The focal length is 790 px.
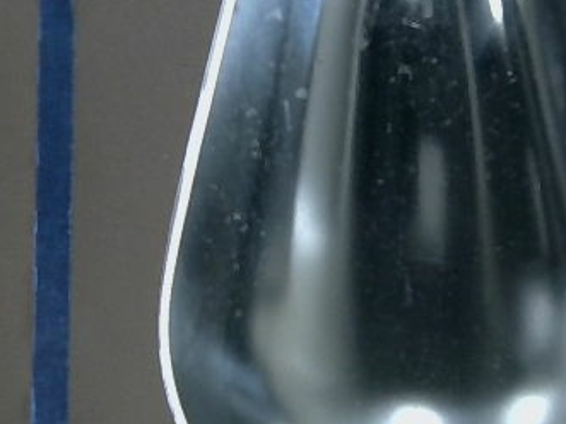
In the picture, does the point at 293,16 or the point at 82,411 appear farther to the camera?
the point at 82,411

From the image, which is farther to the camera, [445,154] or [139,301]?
[139,301]

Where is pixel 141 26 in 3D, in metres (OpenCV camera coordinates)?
(-0.038, -0.050, 0.227)

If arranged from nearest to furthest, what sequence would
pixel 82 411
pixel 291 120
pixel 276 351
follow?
pixel 276 351, pixel 291 120, pixel 82 411

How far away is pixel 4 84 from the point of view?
0.751ft

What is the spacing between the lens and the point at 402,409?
0.489ft

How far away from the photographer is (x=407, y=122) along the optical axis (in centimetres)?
17.7

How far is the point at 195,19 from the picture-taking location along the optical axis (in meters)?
0.225

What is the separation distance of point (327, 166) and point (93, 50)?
0.087 m

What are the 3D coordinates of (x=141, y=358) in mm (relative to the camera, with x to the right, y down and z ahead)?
(-38, 40, 218)

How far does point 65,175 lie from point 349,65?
8.8 cm

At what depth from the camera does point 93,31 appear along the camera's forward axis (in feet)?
0.747

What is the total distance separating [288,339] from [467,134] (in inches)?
2.37

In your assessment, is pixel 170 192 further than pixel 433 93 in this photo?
Yes

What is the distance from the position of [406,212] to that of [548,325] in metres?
0.039

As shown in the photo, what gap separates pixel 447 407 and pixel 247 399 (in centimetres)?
3.9

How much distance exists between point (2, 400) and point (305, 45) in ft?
0.414

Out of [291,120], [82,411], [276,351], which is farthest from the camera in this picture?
[82,411]

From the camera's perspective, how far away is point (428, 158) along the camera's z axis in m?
0.174

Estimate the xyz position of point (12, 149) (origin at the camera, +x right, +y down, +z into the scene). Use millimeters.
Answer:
(-73, -16, 227)

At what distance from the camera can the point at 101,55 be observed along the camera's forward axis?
0.227 m

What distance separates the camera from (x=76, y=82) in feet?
0.745

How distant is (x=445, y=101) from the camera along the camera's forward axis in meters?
0.177
